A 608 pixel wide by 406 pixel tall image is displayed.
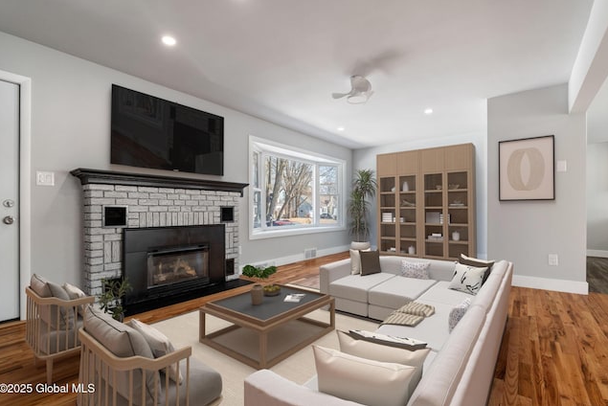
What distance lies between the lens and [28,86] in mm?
2988

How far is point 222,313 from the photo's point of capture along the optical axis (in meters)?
2.46

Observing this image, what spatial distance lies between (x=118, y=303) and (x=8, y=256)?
1.10 meters

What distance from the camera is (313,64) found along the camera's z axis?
343cm

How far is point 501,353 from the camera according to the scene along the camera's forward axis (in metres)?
2.43

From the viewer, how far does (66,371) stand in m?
2.17

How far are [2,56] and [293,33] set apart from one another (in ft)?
9.11

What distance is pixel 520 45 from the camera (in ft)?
9.98

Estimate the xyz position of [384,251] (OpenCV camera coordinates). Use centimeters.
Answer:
(182, 109, 680)

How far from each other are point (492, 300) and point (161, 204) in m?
3.66

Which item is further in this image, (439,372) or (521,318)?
(521,318)

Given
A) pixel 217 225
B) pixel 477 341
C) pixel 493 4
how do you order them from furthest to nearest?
1. pixel 217 225
2. pixel 493 4
3. pixel 477 341

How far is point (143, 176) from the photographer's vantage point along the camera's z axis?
361 centimetres

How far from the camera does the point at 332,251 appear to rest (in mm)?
7390

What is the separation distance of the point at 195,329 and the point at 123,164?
2.17 m

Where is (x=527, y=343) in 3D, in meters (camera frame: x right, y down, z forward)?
(1.93, 1.21, 2.60)

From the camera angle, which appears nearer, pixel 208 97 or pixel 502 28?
pixel 502 28

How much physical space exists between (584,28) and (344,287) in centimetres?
332

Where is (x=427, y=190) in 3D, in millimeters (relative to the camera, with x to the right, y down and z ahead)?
(2580, -271, 6277)

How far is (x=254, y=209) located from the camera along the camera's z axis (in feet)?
18.1

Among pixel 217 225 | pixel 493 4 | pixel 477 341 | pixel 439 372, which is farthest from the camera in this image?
pixel 217 225

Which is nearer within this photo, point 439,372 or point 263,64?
point 439,372

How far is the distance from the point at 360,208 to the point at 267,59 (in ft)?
16.3
